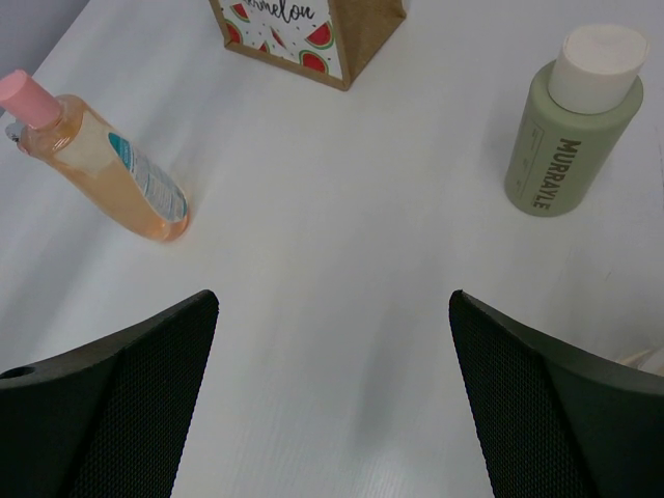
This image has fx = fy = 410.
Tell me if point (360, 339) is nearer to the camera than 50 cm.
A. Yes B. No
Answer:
A
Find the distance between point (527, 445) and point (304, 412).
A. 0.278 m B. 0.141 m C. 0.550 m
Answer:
A
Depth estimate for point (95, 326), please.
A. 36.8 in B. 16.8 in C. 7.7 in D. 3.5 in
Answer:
B
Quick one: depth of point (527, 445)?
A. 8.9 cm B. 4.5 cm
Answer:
A
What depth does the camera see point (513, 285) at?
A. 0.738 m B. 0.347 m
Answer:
B
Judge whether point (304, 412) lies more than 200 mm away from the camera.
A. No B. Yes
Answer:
B
